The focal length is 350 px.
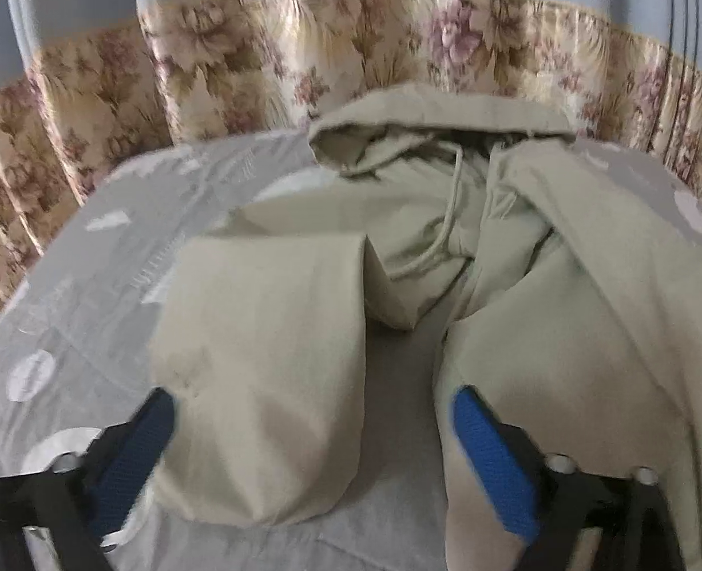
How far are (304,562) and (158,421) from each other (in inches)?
4.22

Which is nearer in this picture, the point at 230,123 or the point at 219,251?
the point at 219,251

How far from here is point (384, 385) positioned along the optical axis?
0.653ft

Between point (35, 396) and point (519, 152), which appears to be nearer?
point (35, 396)

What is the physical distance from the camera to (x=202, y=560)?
12.4cm

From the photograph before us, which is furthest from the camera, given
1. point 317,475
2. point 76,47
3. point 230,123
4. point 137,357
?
point 230,123

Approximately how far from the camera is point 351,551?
13.3cm

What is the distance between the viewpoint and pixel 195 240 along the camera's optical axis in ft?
0.603

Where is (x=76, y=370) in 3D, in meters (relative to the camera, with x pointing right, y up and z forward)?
(-0.207, -0.065, 0.204)

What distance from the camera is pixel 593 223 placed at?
0.622ft

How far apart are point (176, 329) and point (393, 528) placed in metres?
0.144

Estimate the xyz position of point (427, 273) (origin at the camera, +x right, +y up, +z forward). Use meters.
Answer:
(0.054, 0.009, 0.247)

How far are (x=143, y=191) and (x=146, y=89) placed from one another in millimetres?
288

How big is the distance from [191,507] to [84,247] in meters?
0.340

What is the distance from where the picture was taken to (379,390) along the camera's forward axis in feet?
0.647

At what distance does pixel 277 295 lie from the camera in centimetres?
13.6

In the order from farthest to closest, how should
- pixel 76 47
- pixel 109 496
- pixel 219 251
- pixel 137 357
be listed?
pixel 76 47 > pixel 137 357 > pixel 219 251 > pixel 109 496

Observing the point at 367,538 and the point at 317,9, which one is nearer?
the point at 367,538

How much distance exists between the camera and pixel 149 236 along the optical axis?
32.1cm

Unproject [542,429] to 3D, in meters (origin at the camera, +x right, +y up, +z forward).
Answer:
(0.094, -0.067, 0.142)

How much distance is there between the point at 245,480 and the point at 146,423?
7.1 cm

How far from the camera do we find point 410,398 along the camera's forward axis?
7.57 inches
